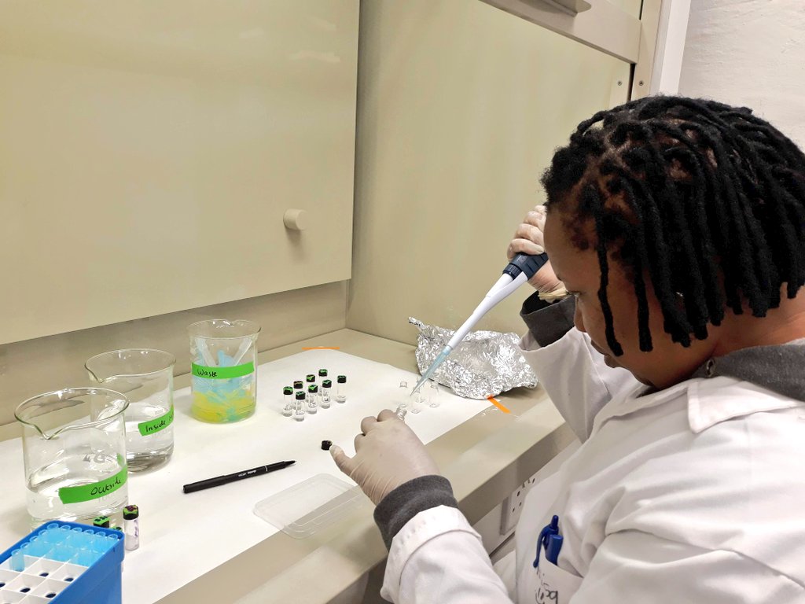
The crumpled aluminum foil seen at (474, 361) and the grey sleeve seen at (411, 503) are 47.3 centimeters apart.
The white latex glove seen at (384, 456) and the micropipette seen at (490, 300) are 25.2 centimeters apart.
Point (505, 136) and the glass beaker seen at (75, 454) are 72.9 centimeters apart.
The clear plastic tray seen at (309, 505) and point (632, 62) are 71.5 centimeters apart.
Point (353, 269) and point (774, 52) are 73.1 centimeters apart.
